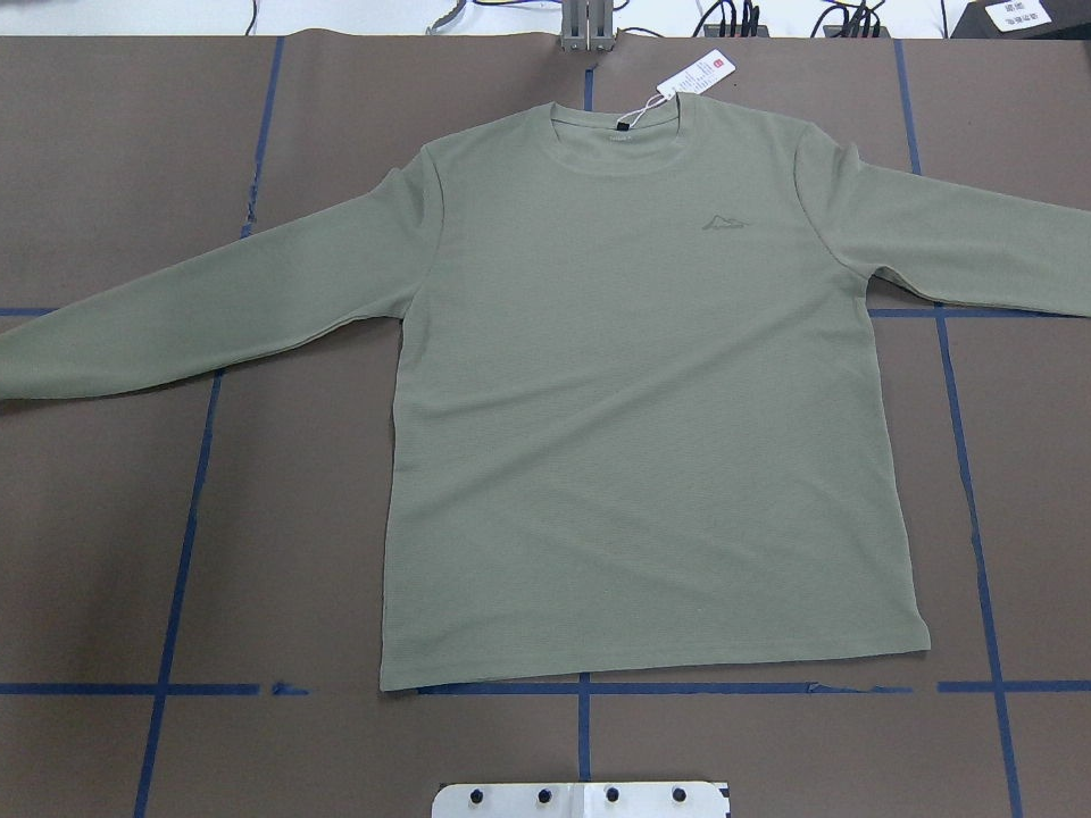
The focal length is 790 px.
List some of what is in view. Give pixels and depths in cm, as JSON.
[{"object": "green long-sleeve shirt", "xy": [640, 428], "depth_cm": 85.2}, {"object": "white paper hang tag", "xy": [709, 71], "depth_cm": 102.3}]
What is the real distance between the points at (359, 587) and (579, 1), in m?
0.723
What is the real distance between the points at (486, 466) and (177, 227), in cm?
47.9
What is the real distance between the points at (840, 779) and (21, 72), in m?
1.271
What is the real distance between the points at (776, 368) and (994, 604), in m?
0.322
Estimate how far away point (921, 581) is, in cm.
79.5
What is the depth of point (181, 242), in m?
0.928
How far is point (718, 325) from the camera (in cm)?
89.1
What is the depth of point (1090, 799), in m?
0.731
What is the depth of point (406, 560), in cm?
79.4
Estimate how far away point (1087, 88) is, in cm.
102.4
